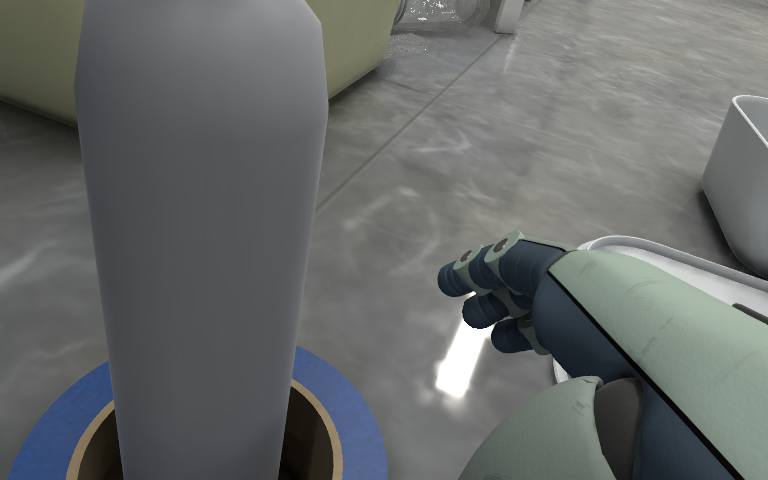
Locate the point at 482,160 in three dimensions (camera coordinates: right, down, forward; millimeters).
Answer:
(91, -73, 519)

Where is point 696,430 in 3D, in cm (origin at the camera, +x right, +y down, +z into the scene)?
(3.4, 2.1, 6.2)

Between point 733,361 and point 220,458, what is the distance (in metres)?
0.119

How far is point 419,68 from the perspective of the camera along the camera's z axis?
2.331 feet

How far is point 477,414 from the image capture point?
0.903ft

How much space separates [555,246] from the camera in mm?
131

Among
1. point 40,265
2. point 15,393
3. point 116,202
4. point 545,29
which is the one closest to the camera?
point 116,202

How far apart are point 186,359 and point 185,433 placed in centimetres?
2.6

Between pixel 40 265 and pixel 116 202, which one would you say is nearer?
pixel 116 202

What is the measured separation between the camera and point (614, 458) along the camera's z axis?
72 millimetres

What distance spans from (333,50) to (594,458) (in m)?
0.480

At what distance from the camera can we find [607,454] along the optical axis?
0.238 ft

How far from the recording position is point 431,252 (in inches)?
15.03

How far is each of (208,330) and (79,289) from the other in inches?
8.52

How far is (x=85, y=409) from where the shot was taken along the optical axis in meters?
0.183

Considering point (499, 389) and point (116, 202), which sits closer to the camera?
point (116, 202)

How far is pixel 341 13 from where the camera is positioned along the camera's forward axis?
1.591 feet

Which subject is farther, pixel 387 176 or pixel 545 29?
pixel 545 29

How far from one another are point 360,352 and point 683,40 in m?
1.244

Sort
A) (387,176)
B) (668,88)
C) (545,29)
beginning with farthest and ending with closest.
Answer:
1. (545,29)
2. (668,88)
3. (387,176)

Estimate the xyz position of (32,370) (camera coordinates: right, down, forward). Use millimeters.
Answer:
(-155, 58, 249)

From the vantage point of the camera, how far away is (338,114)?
1.784ft

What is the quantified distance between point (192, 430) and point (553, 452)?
9.2 cm
